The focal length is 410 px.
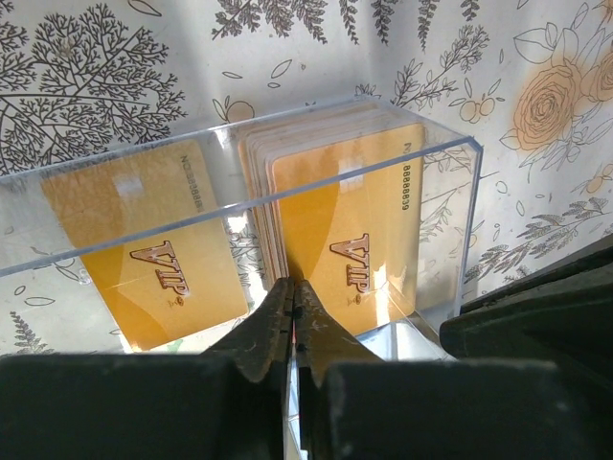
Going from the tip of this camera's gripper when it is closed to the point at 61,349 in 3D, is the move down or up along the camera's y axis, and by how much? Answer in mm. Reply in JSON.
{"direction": "down", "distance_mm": 30}

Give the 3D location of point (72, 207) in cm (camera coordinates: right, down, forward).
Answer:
(-8.3, -0.8, 14.4)

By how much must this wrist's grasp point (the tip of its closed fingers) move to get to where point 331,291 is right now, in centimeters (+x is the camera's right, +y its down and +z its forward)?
(1.5, 0.3, 0.8)

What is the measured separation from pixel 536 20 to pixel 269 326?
6.92 inches

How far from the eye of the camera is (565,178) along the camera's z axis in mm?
236

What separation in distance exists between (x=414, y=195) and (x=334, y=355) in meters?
0.085

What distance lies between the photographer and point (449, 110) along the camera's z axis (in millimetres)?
184

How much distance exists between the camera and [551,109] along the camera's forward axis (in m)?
0.206

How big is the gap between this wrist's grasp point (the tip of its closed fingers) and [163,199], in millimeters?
58

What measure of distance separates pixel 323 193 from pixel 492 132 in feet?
0.372

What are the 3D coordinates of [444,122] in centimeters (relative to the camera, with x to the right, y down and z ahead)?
(6.2, -4.8, 18.6)

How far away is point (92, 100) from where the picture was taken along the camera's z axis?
0.131 metres

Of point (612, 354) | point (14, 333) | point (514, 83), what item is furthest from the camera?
point (514, 83)

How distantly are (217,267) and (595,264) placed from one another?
0.430 ft

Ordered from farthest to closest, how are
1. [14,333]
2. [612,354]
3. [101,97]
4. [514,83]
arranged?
[514,83]
[14,333]
[101,97]
[612,354]

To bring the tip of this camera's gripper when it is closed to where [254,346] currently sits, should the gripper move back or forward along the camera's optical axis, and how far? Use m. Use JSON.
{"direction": "back", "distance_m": 0.066}

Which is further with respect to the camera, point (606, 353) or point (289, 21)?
point (289, 21)

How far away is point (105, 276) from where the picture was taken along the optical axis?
0.157 m

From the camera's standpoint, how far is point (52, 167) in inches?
5.36

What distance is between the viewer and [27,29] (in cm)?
11.7

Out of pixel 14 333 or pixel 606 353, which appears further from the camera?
pixel 14 333

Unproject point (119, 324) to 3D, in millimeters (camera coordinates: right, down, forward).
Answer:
(-78, 39, 169)

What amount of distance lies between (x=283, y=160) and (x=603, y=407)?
0.375 ft

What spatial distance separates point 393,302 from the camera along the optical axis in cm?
17.4

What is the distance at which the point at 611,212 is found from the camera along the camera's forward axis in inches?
10.63

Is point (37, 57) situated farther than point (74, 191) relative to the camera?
No
